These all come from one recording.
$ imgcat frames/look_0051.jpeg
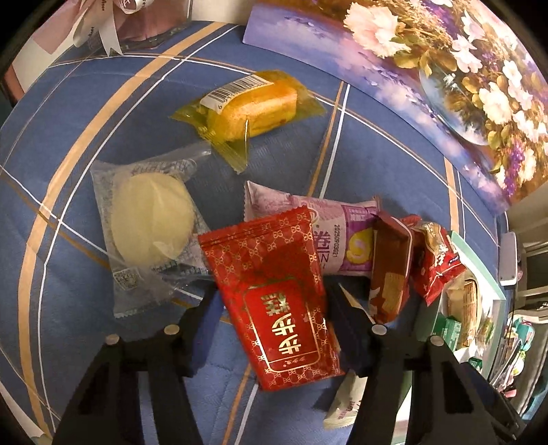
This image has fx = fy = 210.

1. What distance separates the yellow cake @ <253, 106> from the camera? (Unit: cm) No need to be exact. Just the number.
13
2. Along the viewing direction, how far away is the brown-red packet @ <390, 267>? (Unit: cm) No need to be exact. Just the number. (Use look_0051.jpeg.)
12
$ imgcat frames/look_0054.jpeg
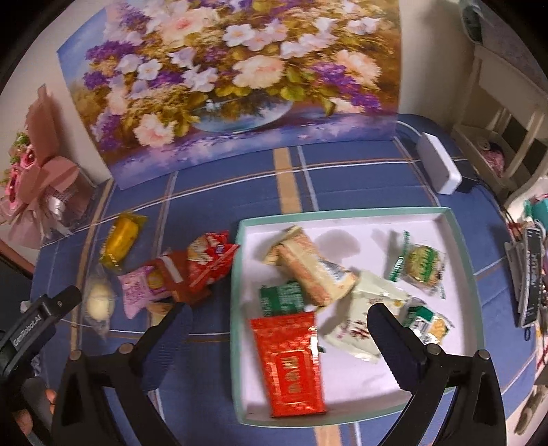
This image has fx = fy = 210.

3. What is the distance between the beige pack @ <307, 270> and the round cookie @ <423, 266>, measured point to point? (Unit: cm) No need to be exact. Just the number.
14
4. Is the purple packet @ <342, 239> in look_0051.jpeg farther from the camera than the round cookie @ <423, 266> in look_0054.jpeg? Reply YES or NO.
NO
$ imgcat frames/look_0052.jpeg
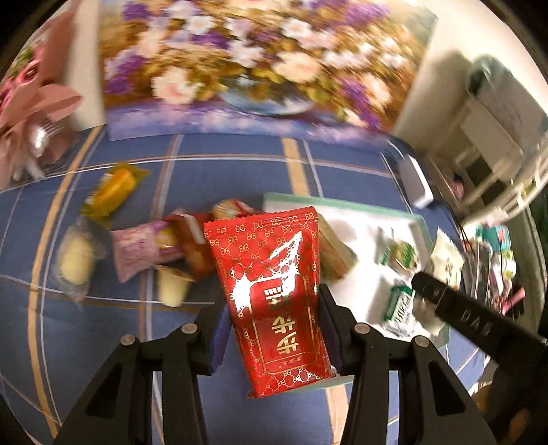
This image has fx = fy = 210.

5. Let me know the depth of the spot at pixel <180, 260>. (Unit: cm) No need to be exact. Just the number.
23
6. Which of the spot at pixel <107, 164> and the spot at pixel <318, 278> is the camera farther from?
spot at pixel <107, 164>
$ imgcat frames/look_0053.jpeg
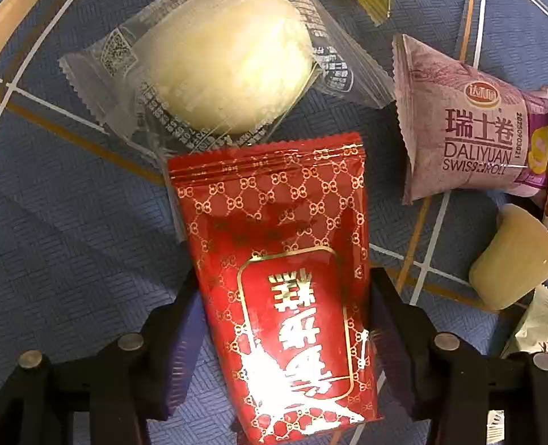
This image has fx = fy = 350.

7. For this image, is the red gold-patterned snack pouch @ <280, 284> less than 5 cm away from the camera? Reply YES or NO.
NO
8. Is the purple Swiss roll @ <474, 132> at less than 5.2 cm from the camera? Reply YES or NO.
NO
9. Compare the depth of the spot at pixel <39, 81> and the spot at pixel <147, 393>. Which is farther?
spot at pixel <39, 81>
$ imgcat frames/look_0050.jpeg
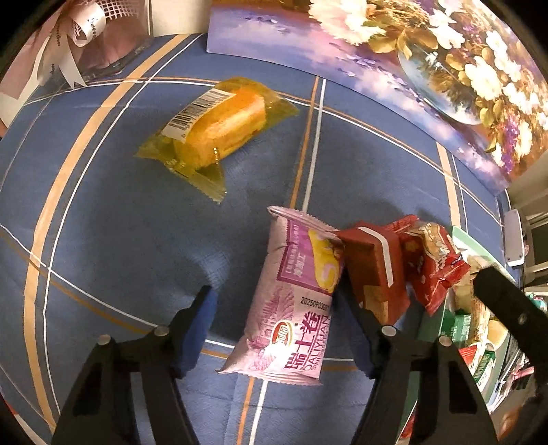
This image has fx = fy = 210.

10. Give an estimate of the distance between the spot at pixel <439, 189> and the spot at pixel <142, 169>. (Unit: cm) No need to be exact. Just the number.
32
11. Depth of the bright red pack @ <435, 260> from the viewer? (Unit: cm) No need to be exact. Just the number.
11
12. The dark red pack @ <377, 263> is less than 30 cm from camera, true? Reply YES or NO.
YES
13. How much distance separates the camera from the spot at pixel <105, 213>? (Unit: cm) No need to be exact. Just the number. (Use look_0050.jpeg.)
13
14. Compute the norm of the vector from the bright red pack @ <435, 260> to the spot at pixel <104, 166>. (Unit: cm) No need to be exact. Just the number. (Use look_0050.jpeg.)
27
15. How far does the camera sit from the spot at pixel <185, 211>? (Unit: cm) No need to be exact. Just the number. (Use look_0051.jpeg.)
11
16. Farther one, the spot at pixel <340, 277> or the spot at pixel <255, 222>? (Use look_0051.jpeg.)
spot at pixel <340, 277>
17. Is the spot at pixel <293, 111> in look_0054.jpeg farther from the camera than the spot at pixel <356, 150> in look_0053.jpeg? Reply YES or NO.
YES
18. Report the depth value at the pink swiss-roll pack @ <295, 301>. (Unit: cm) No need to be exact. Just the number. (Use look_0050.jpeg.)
10
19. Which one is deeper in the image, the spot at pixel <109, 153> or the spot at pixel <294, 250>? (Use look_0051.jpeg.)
spot at pixel <109, 153>
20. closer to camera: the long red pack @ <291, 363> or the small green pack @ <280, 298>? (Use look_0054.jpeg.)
long red pack
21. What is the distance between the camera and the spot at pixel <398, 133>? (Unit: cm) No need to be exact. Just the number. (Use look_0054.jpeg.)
34
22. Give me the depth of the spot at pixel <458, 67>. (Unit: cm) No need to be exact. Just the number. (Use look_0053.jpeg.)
11
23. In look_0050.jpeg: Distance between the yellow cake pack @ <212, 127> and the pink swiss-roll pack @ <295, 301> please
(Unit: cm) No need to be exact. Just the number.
11
